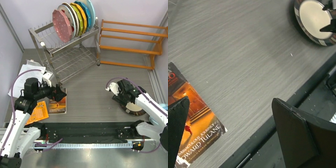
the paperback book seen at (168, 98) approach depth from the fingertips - 3 in
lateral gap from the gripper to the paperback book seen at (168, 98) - left 5 in
